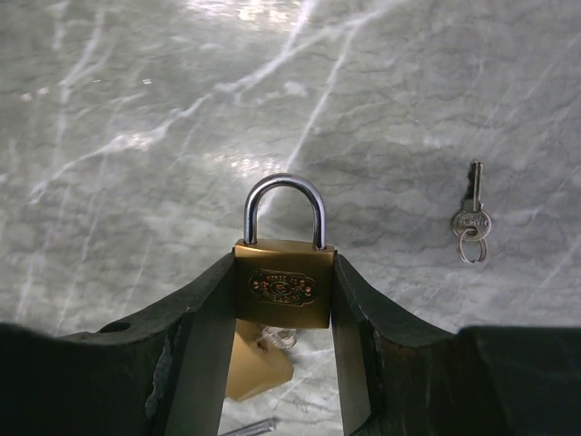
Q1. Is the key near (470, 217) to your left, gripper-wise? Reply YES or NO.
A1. NO

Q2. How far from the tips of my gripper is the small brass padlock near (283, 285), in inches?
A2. 0.6

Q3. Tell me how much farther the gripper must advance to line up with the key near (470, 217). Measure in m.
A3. 0.015

